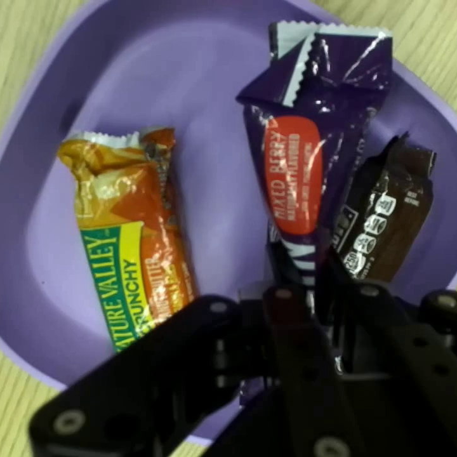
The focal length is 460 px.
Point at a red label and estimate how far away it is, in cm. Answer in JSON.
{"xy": [292, 141], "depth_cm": 13.5}
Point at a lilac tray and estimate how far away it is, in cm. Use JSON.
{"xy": [148, 64], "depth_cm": 18.1}
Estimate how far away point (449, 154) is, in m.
0.18
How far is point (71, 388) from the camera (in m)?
0.09
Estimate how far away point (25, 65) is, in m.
0.18
